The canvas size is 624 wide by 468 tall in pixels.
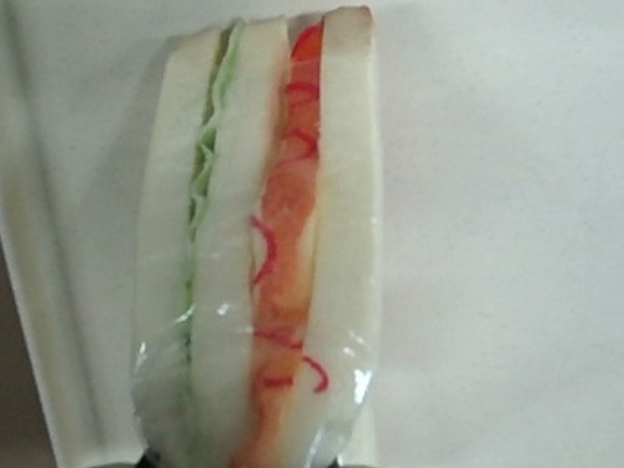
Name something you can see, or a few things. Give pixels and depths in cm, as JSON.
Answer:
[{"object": "cream tray", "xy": [594, 122], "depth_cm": 19.6}, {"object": "sandwich", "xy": [260, 233], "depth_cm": 13.3}]

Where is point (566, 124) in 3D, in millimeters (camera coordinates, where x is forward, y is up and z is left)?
(196, 31, -71)

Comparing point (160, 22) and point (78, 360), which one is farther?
point (78, 360)

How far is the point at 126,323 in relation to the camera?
0.677 ft

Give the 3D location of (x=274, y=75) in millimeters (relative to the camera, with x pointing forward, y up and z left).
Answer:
(157, 36, 8)

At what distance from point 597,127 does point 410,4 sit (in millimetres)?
65

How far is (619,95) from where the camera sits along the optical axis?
0.636 ft

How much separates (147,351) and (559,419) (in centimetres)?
16.5

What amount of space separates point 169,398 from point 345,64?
84 millimetres

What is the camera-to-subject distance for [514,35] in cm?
18.4

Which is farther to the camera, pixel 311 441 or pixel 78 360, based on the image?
pixel 78 360

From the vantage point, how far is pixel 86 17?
0.170 meters

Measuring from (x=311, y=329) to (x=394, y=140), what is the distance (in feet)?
0.268

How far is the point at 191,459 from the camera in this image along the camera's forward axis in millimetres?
120

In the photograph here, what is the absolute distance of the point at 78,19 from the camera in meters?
0.170

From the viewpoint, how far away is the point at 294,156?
143 millimetres

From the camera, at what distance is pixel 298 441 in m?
0.118

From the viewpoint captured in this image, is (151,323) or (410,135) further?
(410,135)
